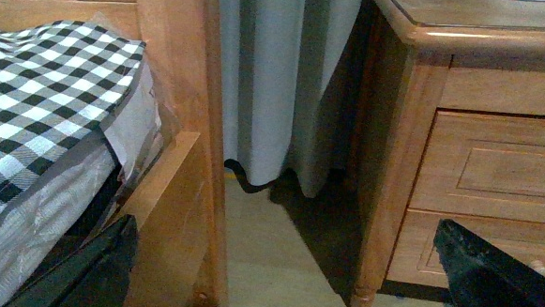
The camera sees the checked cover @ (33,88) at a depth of 9.5 inches.
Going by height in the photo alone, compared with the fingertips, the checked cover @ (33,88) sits higher.
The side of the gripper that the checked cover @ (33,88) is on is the left.
